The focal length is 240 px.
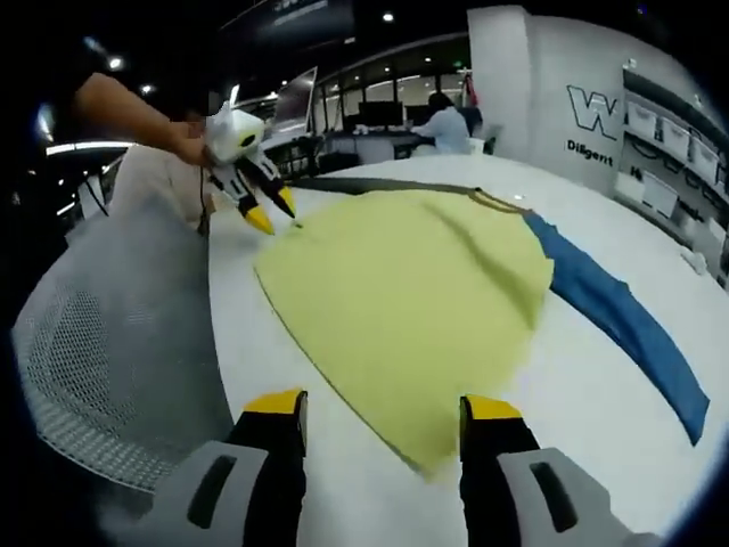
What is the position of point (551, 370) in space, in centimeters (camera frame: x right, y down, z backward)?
(13.0, 6.4, -13.8)

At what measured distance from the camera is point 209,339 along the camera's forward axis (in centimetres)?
18.4

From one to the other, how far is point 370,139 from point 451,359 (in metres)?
2.515

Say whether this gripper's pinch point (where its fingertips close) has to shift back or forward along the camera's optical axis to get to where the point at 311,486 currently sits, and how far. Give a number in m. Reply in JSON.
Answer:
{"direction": "back", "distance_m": 0.033}

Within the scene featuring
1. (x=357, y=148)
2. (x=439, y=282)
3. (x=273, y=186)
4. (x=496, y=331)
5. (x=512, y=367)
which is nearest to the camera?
(x=512, y=367)

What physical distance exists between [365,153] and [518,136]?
1.645m

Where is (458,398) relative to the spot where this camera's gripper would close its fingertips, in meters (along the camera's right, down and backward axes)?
(0.039, 0.016, -0.006)

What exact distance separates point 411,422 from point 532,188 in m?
0.647

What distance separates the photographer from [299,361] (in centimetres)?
16.5

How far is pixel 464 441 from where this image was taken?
7.9 cm

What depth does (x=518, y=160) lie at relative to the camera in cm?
192.9

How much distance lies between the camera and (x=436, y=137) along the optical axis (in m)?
1.873

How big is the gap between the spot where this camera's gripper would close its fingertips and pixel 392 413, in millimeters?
22

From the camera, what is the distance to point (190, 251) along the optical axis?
0.287 metres

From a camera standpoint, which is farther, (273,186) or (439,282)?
(273,186)

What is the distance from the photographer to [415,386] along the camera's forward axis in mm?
143

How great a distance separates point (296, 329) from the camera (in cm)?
18.7

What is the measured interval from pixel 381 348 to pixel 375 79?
531.7 cm

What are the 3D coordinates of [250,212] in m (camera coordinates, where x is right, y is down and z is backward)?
(-0.168, -0.095, -0.275)

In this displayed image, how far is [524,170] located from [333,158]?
7.421ft

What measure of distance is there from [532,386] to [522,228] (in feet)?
0.852

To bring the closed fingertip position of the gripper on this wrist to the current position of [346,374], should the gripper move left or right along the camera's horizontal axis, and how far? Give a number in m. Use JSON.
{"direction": "left", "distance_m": 0.032}

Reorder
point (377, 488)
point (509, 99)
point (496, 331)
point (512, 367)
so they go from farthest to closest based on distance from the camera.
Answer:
point (509, 99), point (496, 331), point (512, 367), point (377, 488)

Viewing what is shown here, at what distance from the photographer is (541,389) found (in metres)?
0.128

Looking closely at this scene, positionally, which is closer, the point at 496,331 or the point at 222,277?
the point at 496,331

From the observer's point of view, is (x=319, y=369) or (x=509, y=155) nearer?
(x=319, y=369)

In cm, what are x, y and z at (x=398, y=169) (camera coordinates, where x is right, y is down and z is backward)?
(5.7, -33.0, -63.3)
